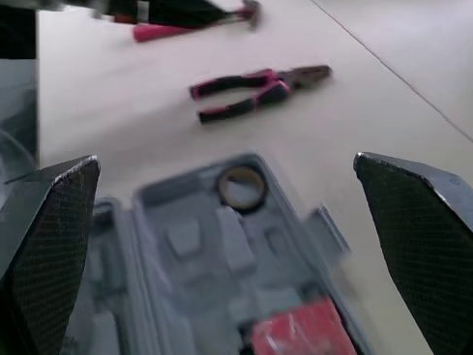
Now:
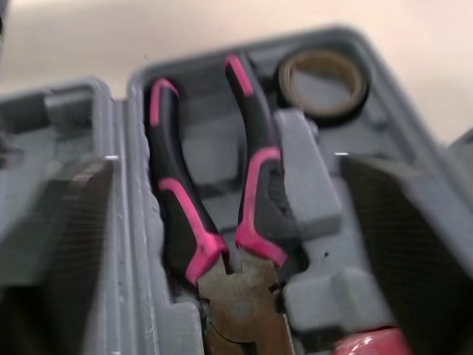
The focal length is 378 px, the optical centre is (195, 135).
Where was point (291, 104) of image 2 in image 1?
[226, 203]
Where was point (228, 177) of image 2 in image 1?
[196, 249]
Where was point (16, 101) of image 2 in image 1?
hidden
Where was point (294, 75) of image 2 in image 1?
[227, 185]
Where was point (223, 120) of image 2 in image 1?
[189, 214]
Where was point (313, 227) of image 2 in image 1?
[241, 271]
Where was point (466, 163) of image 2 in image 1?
[311, 229]
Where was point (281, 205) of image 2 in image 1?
[224, 262]
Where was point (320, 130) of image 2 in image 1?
[243, 215]
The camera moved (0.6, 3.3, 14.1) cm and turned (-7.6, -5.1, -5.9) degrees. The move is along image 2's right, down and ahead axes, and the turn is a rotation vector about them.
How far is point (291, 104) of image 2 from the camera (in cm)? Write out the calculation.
Same point in image 1: (226, 203)
Lens distortion: small
Without the rotation = (226, 203) rotated by (7.6, 5.1, 5.9) degrees = (255, 157)
Parallax in y = 157 - 104 = 53 px
Pixels from centre = 157 - 135 = 22 px
Depth = (focal length * move down - pixels from centre * move ahead) / parallax = (378 * 3.3 - 22 * 14.1) / 53 = (1247.4 - 310.2) / 53 = 937.2 / 53 = 17.7 cm
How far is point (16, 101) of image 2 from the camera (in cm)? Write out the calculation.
Same point in image 1: hidden, so can't triangulate
Estimated depth ≈ 19.1 cm
